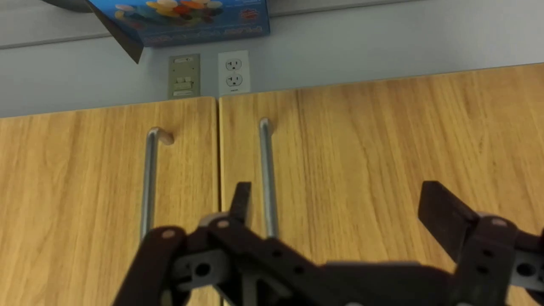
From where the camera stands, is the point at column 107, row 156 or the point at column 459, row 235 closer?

the point at column 459, row 235

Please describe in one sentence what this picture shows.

The picture shows a black gripper in front of light wooden cabinet doors with metal bar handles, with a grey surface bearing an electrical outlet and a switch plate above them, and part of a blue box at the top.

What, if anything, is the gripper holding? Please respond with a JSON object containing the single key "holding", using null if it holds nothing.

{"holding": null}

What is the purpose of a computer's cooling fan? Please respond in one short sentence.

A cooling fan moves air through the computer to carry heat away from its components.

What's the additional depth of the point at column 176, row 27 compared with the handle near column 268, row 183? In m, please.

about 0.400 metres

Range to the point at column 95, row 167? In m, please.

about 0.241 metres

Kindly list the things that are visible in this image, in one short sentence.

Visible are wooden cabinet doors, two metal handles, a white electrical outlet, a metallic switch plate, part of a blue box, and a black gripper.

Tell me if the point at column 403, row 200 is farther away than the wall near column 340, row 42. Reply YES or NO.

NO

